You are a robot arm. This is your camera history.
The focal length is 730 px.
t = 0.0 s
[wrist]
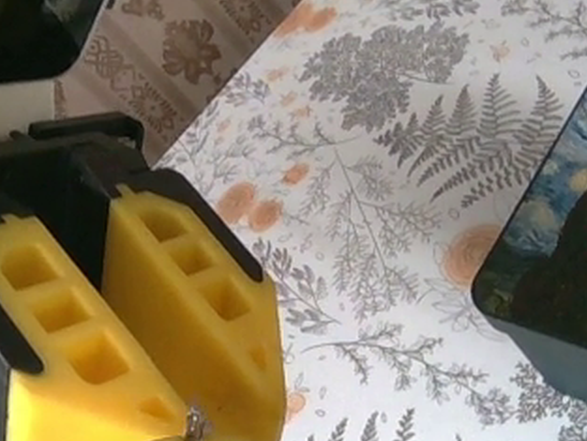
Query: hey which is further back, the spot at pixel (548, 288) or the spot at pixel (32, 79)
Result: The spot at pixel (548, 288)
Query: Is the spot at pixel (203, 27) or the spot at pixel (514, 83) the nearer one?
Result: The spot at pixel (514, 83)
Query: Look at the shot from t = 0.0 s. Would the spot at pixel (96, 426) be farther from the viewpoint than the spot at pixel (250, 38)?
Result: No
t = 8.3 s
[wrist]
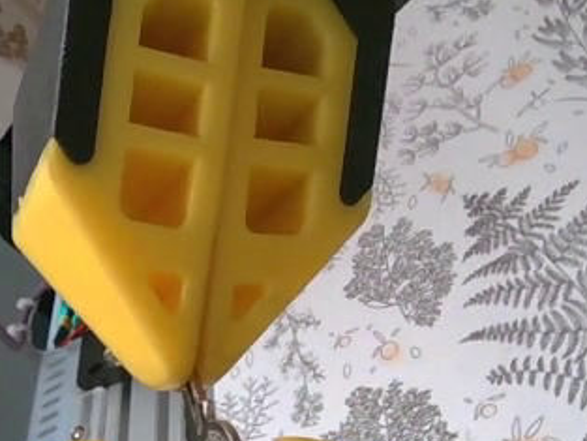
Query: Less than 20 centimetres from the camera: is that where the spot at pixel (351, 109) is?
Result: Yes
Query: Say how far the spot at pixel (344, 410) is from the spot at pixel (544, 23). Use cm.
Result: Approx. 24.4 centimetres
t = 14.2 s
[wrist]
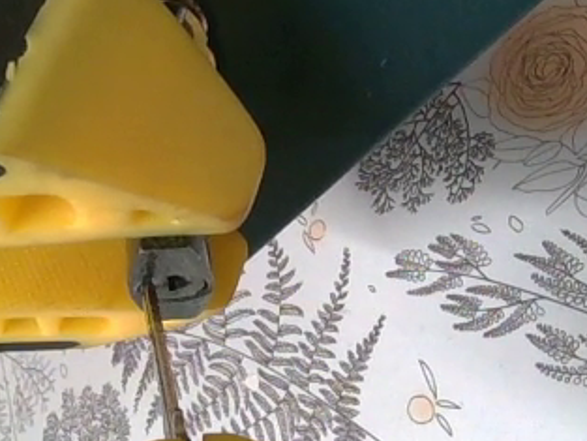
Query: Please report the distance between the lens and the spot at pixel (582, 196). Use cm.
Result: Approx. 20.3 centimetres
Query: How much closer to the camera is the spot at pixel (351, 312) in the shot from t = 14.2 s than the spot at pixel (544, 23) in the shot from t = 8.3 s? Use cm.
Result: 18.8 centimetres
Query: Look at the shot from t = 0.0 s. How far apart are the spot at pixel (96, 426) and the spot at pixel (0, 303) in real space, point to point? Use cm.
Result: Approx. 2.8 centimetres
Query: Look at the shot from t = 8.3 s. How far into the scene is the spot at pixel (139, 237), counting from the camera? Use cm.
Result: Approx. 9.8 centimetres
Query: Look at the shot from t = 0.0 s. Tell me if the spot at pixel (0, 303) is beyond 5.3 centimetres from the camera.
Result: Yes
